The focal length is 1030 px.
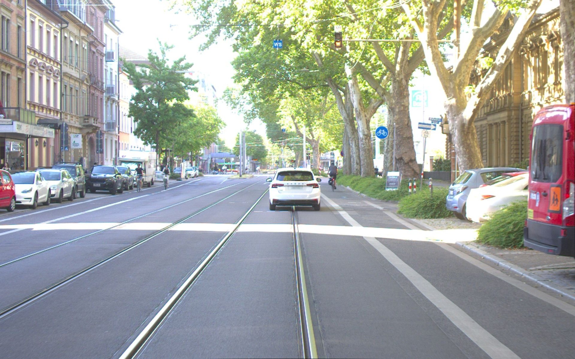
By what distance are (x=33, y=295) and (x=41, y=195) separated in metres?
27.5

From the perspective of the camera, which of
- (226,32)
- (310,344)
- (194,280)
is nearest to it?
(310,344)

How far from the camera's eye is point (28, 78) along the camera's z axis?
6494cm

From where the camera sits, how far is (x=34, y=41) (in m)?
66.0

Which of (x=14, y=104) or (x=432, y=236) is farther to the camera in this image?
(x=14, y=104)

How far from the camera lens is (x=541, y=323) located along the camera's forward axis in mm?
10552

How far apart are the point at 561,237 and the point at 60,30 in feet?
210

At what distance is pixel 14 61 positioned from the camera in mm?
59863

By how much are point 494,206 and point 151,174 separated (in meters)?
45.5

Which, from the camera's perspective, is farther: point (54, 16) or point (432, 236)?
point (54, 16)

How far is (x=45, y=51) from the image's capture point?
225 ft

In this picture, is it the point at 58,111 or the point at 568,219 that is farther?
the point at 58,111

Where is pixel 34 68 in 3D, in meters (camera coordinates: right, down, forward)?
(-15.91, -6.80, 65.06)

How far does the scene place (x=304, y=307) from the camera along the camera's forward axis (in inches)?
434

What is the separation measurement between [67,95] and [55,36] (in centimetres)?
563

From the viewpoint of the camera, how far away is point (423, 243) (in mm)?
21549

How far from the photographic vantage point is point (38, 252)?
59.0 feet

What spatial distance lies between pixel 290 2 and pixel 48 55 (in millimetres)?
29533

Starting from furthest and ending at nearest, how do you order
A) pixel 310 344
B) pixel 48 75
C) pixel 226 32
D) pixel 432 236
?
pixel 48 75 → pixel 226 32 → pixel 432 236 → pixel 310 344

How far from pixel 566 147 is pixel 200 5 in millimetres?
36863

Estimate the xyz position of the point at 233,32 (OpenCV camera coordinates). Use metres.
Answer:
(-2.66, -7.32, 52.69)

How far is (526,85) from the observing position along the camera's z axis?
6851 centimetres

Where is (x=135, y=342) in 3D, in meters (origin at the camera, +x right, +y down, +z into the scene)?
(-1.30, 1.44, 8.88)
